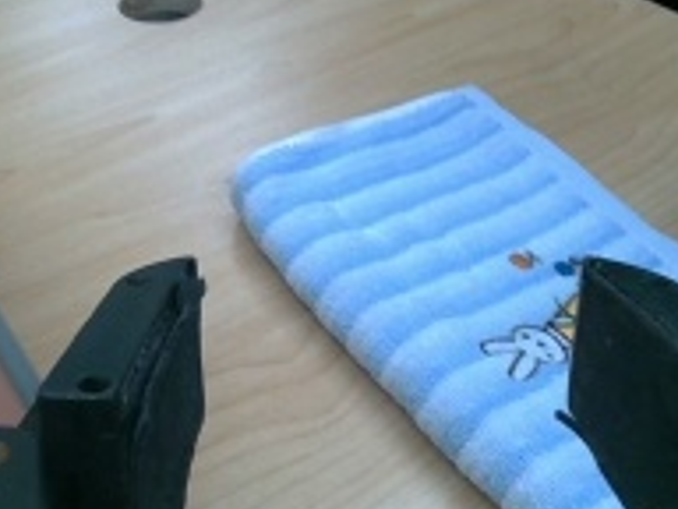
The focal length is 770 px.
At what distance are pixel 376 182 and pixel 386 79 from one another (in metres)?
0.111

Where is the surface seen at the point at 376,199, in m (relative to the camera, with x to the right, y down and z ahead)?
(0.014, -0.021, 0.305)

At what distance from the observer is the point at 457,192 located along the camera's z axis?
311 mm

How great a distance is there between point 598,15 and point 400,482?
34.1cm

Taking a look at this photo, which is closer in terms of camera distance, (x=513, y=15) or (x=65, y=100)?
(x=65, y=100)

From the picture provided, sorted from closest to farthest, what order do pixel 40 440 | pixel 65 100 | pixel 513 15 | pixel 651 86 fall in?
pixel 40 440
pixel 65 100
pixel 651 86
pixel 513 15

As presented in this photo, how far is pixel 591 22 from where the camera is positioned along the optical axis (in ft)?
1.510

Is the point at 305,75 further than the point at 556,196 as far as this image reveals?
Yes

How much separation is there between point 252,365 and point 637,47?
1.009 ft

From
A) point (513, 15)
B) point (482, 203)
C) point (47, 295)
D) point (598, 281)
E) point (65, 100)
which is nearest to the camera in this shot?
point (598, 281)

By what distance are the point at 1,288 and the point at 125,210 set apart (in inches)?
2.38

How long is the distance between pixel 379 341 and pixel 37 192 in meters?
0.170

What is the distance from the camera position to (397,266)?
0.276 meters

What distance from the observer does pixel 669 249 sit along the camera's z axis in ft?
0.949

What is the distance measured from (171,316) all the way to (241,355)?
18.0 cm

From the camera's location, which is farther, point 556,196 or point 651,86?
point 651,86

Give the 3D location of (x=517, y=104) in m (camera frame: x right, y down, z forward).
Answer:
(0.089, -0.075, 0.392)

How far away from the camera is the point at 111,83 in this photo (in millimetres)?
390

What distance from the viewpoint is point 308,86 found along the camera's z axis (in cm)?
39.6

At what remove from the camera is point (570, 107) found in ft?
1.286

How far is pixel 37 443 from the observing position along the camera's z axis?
68 mm

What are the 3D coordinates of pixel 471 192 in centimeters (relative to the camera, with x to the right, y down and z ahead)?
(5.3, -2.5, 31.2)

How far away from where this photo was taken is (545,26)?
453 millimetres
